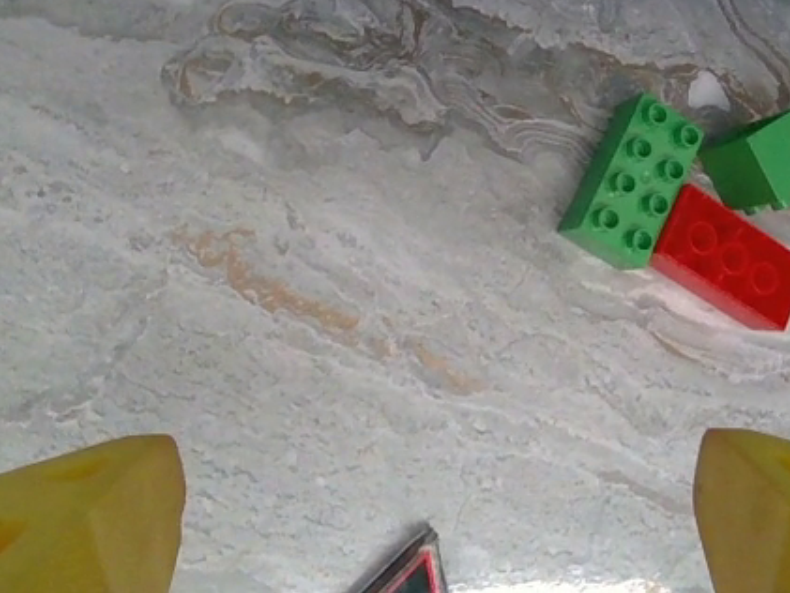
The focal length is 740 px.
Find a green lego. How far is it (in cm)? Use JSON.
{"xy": [614, 218], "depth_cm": 27.8}
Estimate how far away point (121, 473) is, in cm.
7.8
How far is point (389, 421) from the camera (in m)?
0.265
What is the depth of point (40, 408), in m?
0.234
